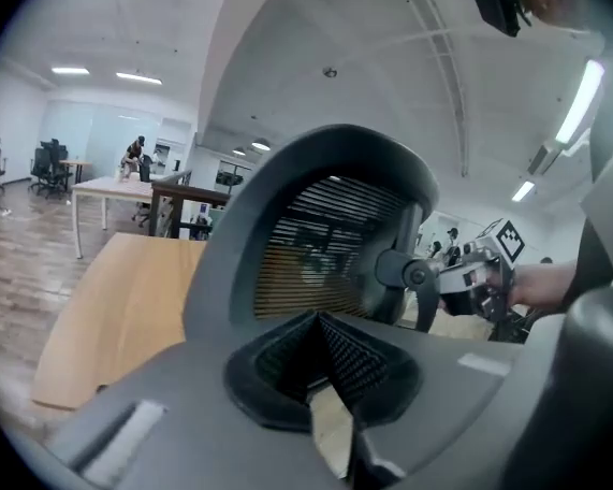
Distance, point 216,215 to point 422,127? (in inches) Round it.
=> 366 in
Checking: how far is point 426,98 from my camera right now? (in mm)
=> 1740 mm
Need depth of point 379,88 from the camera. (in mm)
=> 2026 mm
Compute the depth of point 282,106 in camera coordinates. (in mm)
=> 3440 mm
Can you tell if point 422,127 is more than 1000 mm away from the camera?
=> yes
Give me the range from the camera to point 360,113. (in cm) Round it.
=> 299 cm
